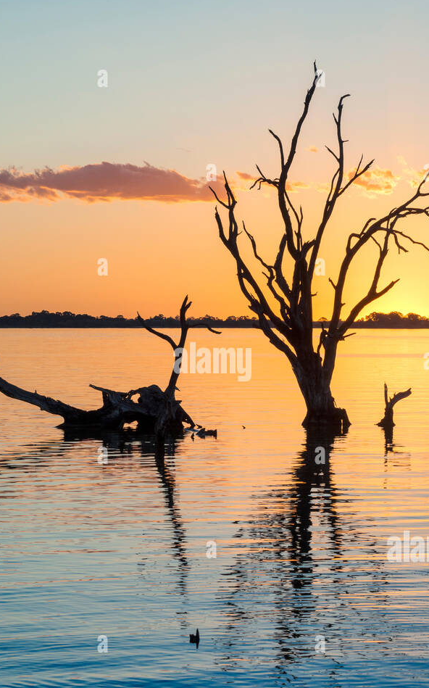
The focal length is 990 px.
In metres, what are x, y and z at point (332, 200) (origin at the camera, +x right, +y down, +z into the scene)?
(4.53, -5.50, 38.48)

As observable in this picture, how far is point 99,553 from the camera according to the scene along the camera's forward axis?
60.2 feet

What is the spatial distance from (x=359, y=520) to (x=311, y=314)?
16876 mm

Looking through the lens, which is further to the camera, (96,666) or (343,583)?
(343,583)

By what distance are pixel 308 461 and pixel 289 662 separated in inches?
851

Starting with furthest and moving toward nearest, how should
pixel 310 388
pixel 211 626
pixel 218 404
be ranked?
pixel 218 404, pixel 310 388, pixel 211 626

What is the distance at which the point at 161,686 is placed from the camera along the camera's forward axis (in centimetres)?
1087

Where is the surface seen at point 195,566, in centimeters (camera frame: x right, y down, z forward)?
(-34, 392, 1730)

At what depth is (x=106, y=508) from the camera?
945 inches

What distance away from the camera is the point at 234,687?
1075cm

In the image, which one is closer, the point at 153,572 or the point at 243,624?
the point at 243,624

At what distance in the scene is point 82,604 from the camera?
1453cm

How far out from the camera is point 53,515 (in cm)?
2300

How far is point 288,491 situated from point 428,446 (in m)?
12.2

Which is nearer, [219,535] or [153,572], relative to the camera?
[153,572]

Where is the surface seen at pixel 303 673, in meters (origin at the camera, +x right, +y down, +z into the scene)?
(1.03, 3.77, 11.19)

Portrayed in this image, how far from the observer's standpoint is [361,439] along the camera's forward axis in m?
39.3

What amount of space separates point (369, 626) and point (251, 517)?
930cm

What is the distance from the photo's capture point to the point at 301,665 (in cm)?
1146

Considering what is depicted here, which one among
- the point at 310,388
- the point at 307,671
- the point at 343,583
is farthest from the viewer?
the point at 310,388

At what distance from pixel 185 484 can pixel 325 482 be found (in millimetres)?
4039

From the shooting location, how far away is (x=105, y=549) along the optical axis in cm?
1878

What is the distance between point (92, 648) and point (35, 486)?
15.5m
